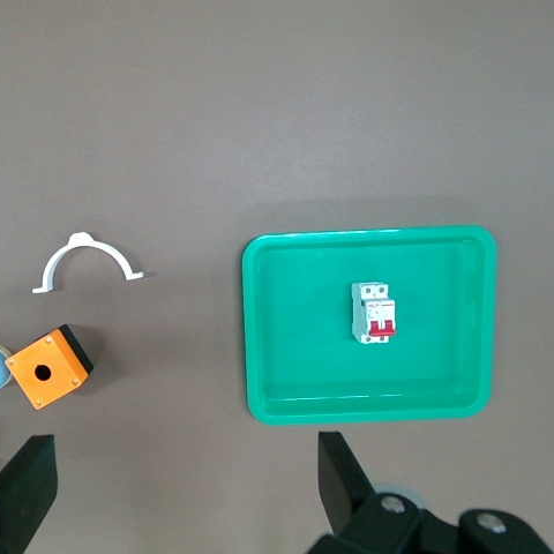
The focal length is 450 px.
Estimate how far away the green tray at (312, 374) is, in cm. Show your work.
Actual size ≈ 32.7 cm
Opposite edges: (245, 331), (492, 320)
Size in pixels = √((492 - 245)² + (331 - 320)²) = 247 px
Distance from the camera = focal length · actual size / size in pixels = 450 · 32.7 / 247 = 59.6 cm
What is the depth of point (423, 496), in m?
0.656
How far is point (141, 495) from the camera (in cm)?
66.5
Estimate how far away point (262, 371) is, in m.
0.627
